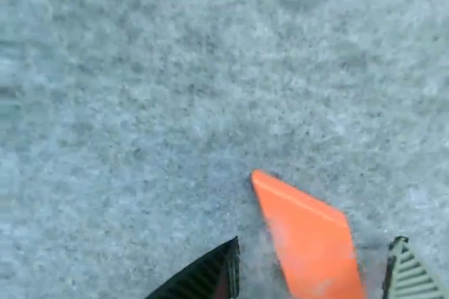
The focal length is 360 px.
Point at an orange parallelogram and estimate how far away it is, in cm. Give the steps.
Location: (311, 247)
Edge pixels: (279, 260), (351, 235)
Size in the image = sqrt((351 - 279)^2 + (260 - 235)^2) = 76 px
True size ≈ 2.6 cm
Depth = focal length * true size / size in the image = 360 * 2.6 / 76 = 12.3 cm
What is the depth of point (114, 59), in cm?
10.4
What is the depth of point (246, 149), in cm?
11.5
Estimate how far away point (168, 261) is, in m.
0.135
